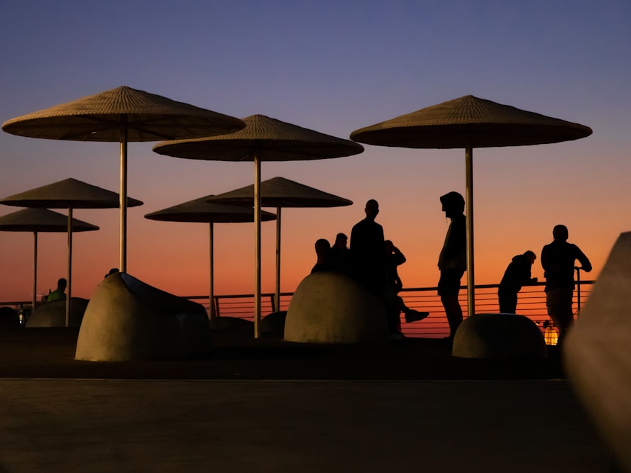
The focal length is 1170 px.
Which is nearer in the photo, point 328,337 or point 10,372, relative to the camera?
point 10,372

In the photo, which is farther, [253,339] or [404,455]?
[253,339]

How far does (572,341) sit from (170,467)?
2247 millimetres

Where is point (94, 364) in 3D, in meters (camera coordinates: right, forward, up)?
(-2.15, 11.37, -1.24)

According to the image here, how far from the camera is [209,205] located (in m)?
24.6

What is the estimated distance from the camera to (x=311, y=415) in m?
7.12

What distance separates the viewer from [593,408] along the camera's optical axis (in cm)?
353

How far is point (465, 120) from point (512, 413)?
259 inches

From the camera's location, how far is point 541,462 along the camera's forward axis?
5363 millimetres

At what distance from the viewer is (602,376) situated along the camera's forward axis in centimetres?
348

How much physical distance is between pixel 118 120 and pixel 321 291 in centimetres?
365

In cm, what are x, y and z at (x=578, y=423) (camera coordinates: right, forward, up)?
(152, 674, -108)

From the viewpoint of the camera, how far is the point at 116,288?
1181cm

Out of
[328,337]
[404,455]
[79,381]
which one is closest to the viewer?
[404,455]

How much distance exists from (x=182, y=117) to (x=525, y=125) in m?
4.36

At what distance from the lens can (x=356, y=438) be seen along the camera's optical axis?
20.0 feet

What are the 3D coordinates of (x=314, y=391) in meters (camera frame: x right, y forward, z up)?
(-0.01, 8.48, -1.12)

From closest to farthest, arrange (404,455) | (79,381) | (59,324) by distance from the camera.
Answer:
(404,455) < (79,381) < (59,324)

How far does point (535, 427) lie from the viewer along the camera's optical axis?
6526 mm

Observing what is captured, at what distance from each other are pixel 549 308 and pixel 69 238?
1126 centimetres

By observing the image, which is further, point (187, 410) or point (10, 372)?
point (10, 372)

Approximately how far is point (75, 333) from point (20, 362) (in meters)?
5.16

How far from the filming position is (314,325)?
555 inches
